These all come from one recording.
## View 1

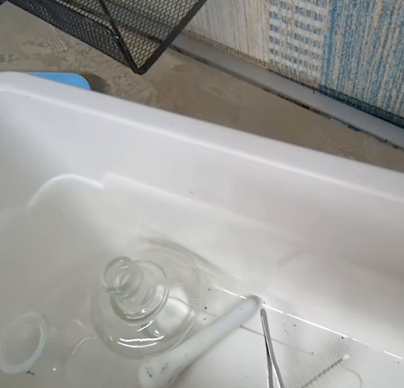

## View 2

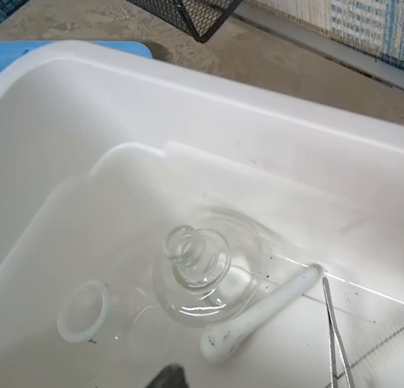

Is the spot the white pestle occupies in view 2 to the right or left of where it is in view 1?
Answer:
right
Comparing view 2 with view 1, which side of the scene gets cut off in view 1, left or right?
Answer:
left
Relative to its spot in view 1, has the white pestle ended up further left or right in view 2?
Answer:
right
